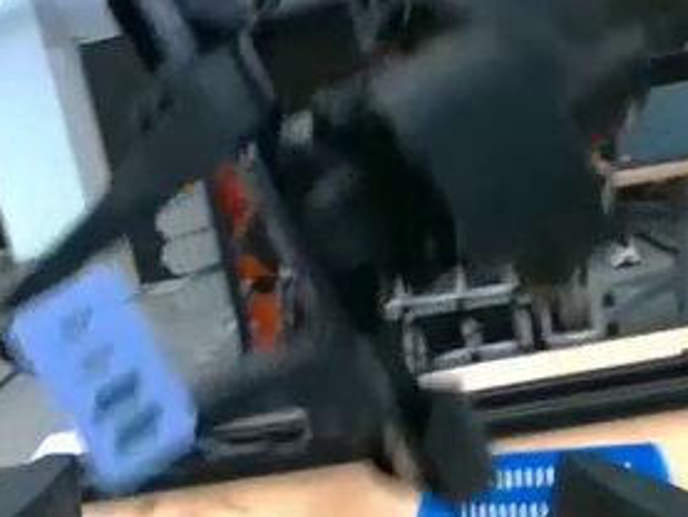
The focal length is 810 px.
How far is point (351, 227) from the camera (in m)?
0.224
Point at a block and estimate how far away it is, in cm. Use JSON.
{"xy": [103, 381], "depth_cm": 19.2}
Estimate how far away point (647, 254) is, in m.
3.463
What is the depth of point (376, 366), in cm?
22.9
